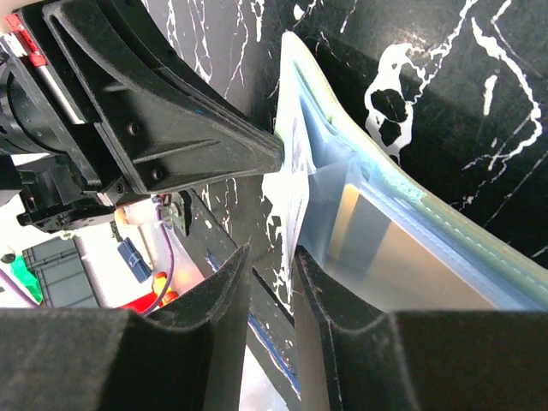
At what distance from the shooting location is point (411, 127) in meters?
0.12

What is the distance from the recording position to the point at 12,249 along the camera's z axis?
122.7cm

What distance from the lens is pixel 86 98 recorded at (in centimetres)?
16.0

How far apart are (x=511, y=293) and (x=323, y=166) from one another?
0.09 m

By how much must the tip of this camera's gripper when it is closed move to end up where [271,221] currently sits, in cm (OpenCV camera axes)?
(-0.1, -1.1, 8.6)

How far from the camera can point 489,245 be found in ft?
0.37

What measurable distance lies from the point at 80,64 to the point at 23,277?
9.244 ft

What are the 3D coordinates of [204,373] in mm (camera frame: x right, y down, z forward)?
(-12, 28, 57)

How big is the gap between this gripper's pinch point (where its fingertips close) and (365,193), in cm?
5.0

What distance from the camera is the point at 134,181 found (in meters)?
0.19

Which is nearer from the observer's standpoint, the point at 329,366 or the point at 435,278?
the point at 329,366

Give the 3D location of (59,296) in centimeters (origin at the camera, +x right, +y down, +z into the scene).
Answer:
(-150.5, 61.4, 232.6)

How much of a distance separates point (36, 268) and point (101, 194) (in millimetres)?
2808

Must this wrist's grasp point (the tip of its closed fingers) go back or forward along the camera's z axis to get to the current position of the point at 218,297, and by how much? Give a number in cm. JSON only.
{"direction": "back", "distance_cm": 6.2}

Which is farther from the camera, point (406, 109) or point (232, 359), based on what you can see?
point (406, 109)

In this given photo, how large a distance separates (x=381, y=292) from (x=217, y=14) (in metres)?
0.19

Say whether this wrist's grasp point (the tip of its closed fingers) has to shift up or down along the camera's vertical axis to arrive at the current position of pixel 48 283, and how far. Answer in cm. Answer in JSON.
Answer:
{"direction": "down", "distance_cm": 51.4}

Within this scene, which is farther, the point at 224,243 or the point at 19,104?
the point at 224,243

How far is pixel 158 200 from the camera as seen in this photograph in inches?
19.11

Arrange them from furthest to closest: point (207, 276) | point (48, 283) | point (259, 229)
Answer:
point (48, 283), point (207, 276), point (259, 229)

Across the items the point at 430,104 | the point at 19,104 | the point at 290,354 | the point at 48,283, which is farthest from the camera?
the point at 48,283

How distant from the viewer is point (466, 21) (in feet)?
0.32

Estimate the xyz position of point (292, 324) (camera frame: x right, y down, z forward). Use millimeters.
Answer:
(15, 93, 271)

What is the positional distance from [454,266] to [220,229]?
0.24 meters

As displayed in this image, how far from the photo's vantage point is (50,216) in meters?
0.35

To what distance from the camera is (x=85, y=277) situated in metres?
2.44

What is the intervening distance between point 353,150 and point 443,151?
1.54 inches
